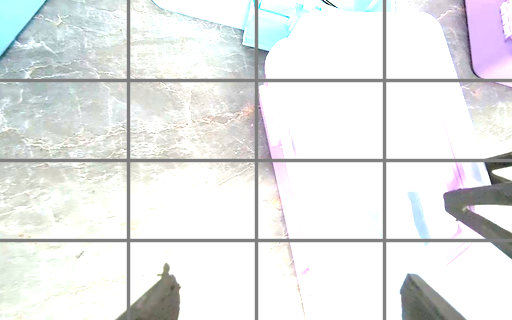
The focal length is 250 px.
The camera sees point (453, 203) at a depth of 14.8 centimetres.
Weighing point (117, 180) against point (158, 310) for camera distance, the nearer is point (158, 310).
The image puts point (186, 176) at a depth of 25.6 centimetres.
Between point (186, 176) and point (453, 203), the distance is 22.4 centimetres.
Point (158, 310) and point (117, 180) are 18.5 centimetres apart.
